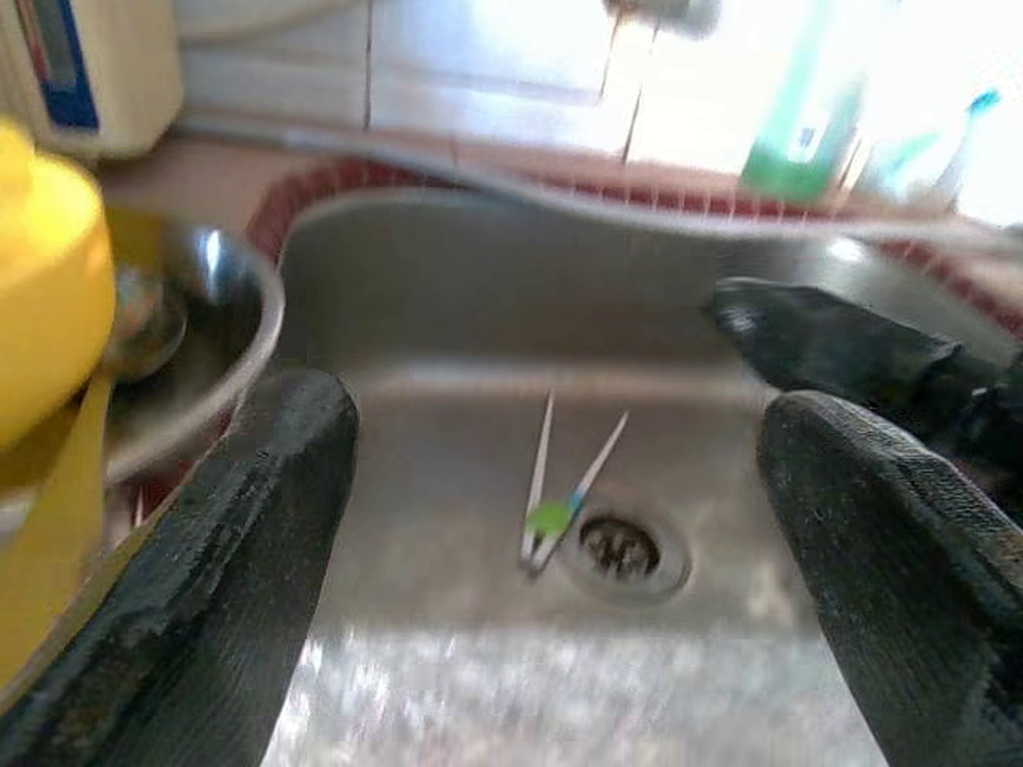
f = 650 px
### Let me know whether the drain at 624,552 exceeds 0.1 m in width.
no

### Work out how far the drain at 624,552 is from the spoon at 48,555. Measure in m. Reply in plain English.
They're about 0.326 m apart.

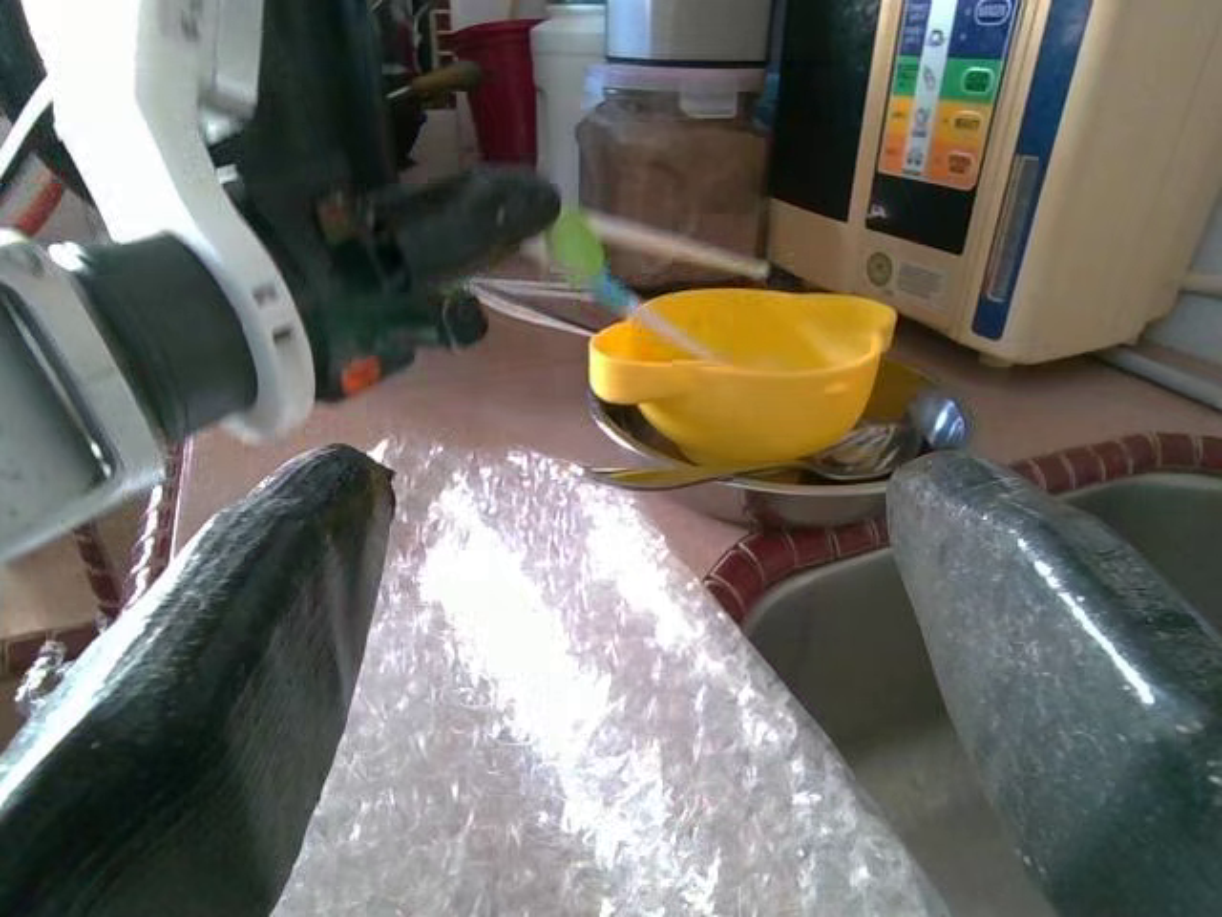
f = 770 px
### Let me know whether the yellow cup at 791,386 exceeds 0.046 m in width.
yes

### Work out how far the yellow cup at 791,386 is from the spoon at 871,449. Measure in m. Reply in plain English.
They're about 0.051 m apart.

